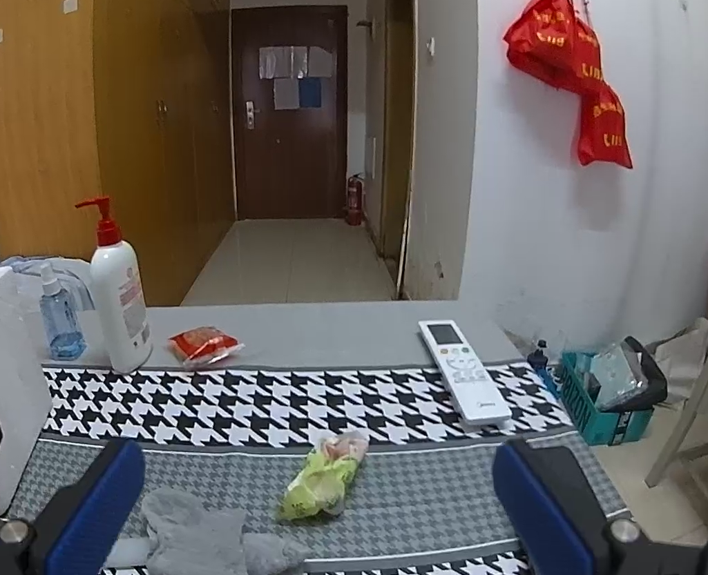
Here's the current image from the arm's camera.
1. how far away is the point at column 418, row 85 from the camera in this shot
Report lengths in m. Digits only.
1.84
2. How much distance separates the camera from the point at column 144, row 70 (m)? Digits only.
1.56
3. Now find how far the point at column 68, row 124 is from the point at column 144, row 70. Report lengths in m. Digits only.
0.56
